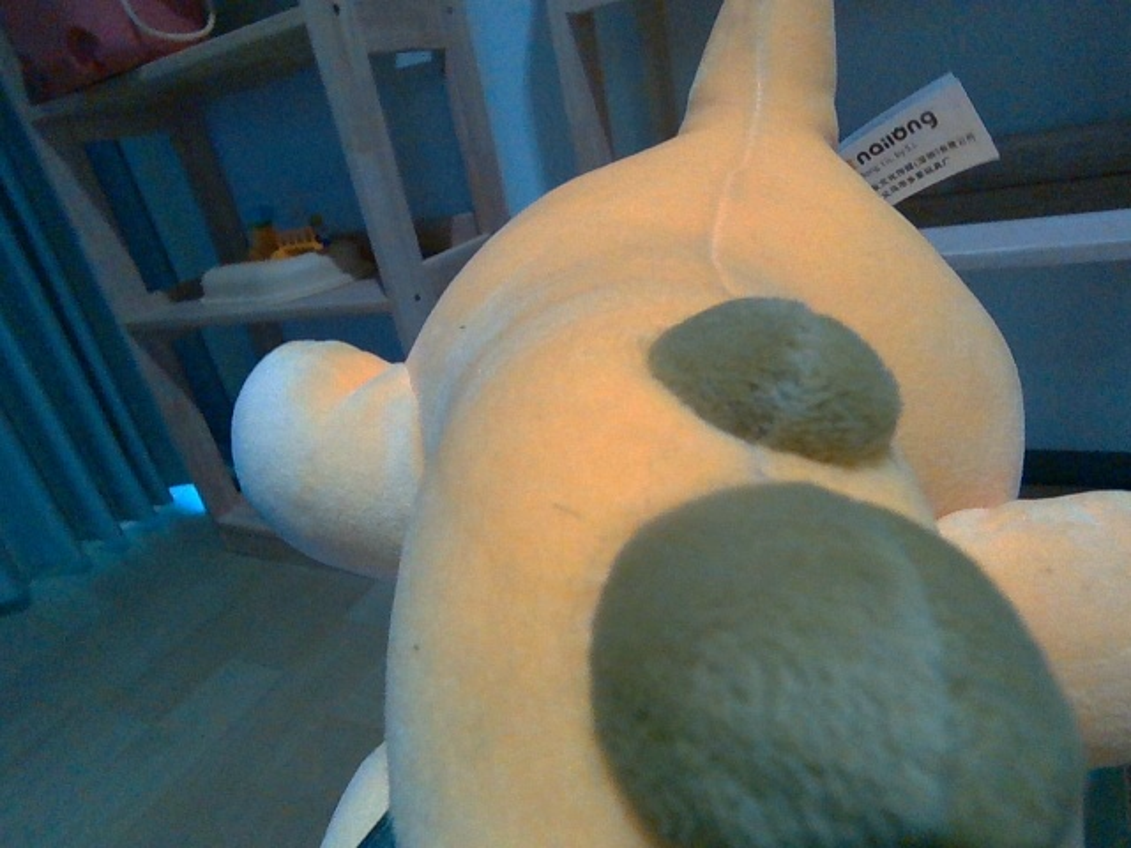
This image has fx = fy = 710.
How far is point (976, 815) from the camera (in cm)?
4.3
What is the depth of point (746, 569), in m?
0.053
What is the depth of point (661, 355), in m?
0.071
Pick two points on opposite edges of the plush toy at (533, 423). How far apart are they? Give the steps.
Actual size ≈ 13.9 cm
Edge pixels: (235, 425), (1020, 422)
Size in pixels = √((1020 − 235)² + (425 − 422)²) = 785 px
